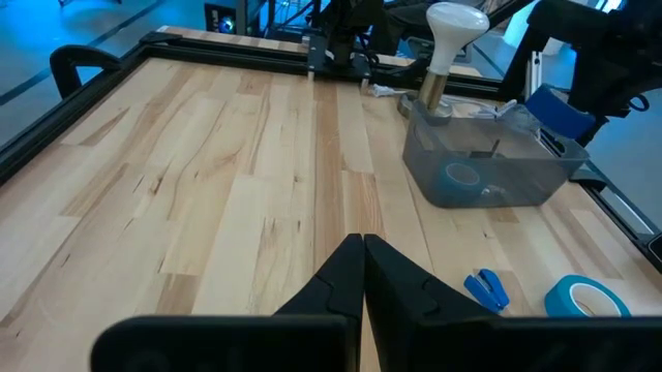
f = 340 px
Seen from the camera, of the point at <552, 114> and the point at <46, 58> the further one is the point at <46, 58>.
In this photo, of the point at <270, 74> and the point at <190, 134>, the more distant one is the point at <270, 74>.
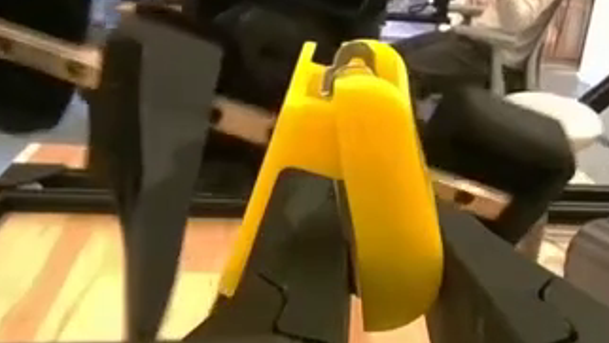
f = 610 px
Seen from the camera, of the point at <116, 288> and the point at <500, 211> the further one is the point at <116, 288>.
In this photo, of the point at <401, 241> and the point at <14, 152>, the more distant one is the point at <14, 152>.
